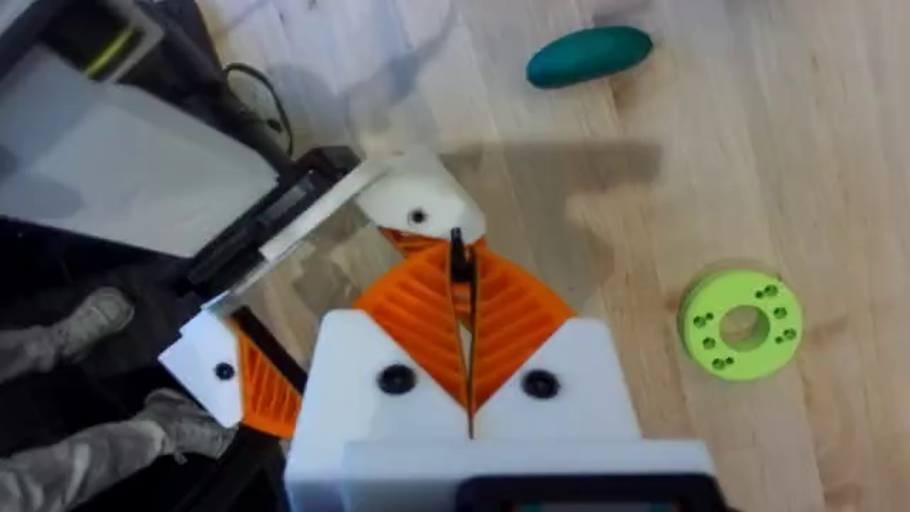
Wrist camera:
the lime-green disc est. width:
92 mm.
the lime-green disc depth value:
406 mm.
